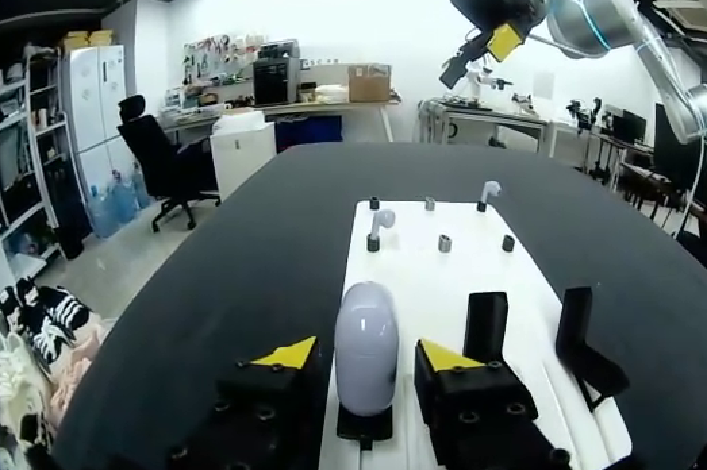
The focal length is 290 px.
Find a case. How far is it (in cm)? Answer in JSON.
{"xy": [365, 326], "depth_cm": 9.1}
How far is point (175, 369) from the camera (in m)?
0.132
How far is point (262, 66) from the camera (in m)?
2.170
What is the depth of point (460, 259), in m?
0.225
